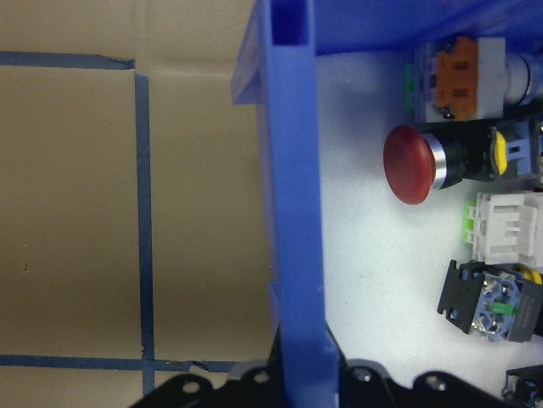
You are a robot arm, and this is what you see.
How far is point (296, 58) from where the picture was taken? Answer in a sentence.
From where the picture was taken, point (296, 58) is about 9.4 cm away.
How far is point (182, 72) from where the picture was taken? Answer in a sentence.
From where the picture was taken, point (182, 72) is about 29.1 cm away.
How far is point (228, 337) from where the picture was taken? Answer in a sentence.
From where the picture was taken, point (228, 337) is about 32.5 cm away.
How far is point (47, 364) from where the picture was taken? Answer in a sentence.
From where the picture was taken, point (47, 364) is about 32.4 cm away.
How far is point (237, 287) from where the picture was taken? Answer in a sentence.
From where the picture was taken, point (237, 287) is about 31.8 cm away.
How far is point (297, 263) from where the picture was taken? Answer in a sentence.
From where the picture was taken, point (297, 263) is about 10.2 cm away.
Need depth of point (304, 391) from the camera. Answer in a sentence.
Point (304, 391) sits 10.9 cm from the camera.
